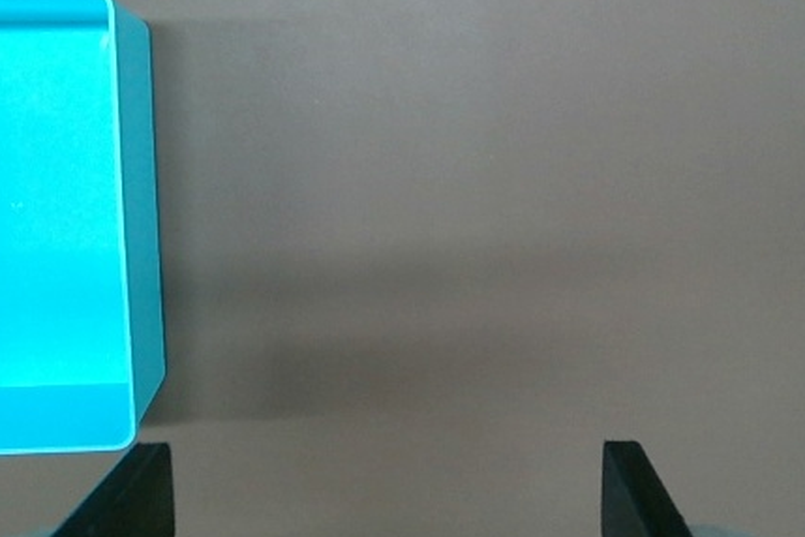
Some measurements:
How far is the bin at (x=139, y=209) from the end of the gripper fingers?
approx. 17.1 in

